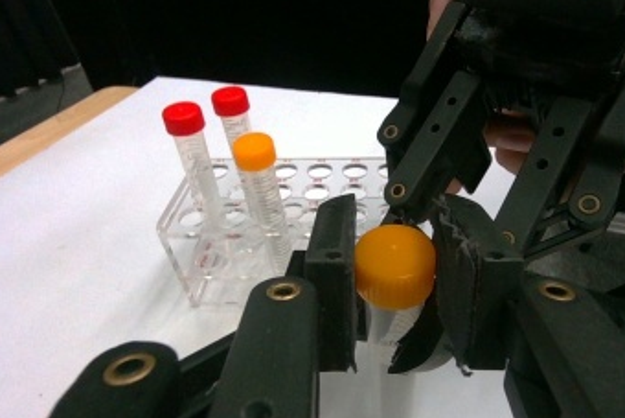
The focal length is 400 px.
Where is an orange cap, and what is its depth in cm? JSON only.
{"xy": [394, 247], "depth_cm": 10.3}
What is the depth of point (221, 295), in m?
0.272
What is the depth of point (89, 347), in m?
0.253
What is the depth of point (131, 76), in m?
1.340
